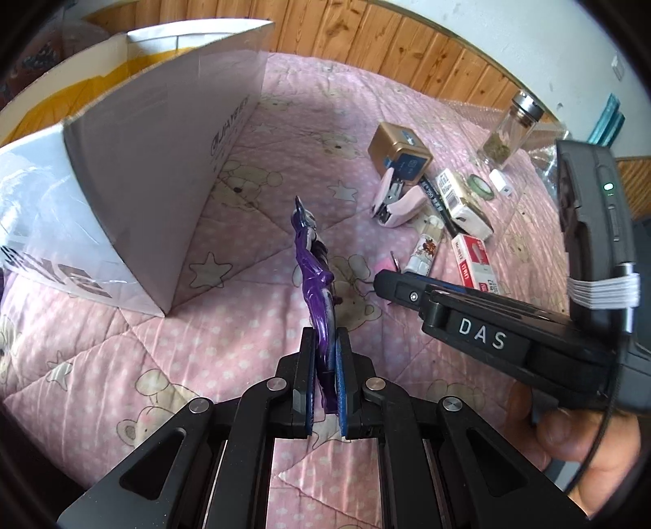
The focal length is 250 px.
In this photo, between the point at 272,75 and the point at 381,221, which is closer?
the point at 381,221

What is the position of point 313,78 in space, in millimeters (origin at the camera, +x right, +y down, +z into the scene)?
(-17, -371, 384)

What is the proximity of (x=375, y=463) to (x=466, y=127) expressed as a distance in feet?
2.297

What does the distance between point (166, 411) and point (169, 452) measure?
7.0 cm

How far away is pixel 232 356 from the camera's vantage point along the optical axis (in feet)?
0.416

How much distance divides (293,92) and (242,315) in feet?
1.181

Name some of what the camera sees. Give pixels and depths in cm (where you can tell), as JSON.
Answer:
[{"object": "glass jar", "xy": [508, 130]}, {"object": "white cardboard box", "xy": [142, 183], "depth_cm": 7.4}]

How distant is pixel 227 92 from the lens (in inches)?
5.22

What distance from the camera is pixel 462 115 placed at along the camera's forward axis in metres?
0.559

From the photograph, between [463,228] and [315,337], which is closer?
[315,337]

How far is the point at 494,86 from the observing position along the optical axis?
0.458 meters

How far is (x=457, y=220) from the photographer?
0.213 m

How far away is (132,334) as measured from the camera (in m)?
0.115

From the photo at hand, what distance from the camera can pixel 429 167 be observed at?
0.968ft

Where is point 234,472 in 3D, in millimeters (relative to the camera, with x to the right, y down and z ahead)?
(-20, 45, 40)

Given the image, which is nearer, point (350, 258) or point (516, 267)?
point (350, 258)

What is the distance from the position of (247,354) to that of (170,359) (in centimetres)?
4.6

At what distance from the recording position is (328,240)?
7.34 inches
